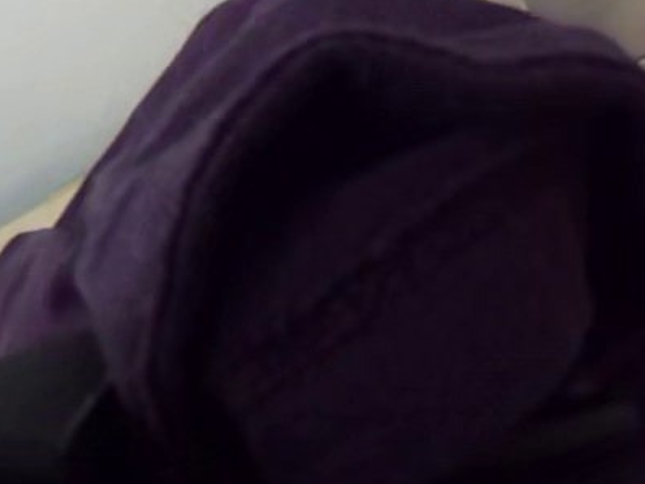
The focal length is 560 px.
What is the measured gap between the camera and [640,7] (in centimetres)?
54.1

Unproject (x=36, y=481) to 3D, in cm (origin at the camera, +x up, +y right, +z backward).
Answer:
(-1.9, -2.0, -3.5)

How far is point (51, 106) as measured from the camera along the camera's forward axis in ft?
1.869

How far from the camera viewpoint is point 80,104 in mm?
575

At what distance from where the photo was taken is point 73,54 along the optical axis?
502 mm

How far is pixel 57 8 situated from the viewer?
0.443 metres

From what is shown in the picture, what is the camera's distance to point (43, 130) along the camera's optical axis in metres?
0.605

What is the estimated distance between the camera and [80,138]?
63.3 cm

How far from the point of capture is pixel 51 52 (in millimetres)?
493

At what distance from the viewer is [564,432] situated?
47 millimetres
